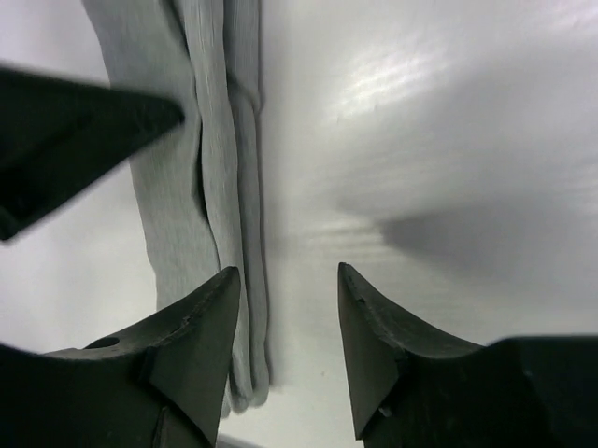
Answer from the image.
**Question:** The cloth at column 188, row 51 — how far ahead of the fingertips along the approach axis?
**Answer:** Roughly 0.089 meters.

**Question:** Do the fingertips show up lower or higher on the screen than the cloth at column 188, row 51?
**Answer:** Lower.

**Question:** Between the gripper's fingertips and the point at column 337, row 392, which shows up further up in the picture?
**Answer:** The gripper's fingertips.

